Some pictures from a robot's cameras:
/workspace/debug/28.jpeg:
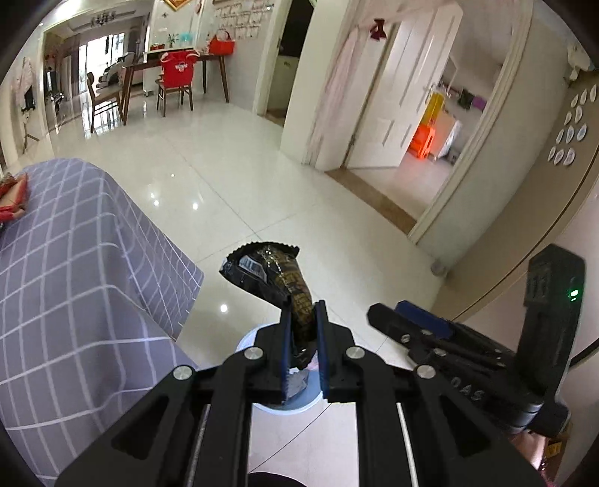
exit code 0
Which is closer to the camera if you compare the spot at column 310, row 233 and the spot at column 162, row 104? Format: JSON {"estimate": "spot at column 310, row 233"}
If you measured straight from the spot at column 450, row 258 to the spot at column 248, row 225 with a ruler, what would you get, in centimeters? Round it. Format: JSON {"estimate_cm": 125}
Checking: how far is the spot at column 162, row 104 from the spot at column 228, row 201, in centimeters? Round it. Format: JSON {"estimate_cm": 238}
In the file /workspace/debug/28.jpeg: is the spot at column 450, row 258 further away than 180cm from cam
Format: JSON {"estimate": false}
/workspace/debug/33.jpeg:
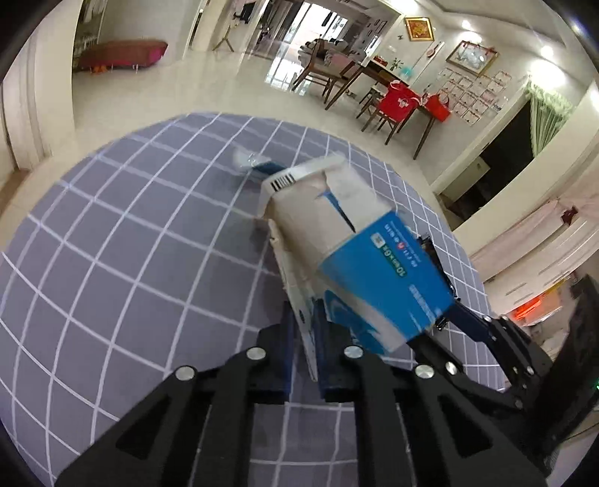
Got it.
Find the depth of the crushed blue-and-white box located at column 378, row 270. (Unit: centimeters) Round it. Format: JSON {"estimate_cm": 11}
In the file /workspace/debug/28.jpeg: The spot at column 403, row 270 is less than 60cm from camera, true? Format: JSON {"estimate": false}
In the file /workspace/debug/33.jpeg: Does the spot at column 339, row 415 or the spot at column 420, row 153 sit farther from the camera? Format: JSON {"estimate": "spot at column 420, row 153"}
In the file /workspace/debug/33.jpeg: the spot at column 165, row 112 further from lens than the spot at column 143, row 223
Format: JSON {"estimate": true}
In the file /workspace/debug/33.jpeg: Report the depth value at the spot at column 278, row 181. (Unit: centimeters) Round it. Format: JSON {"estimate_cm": 13}
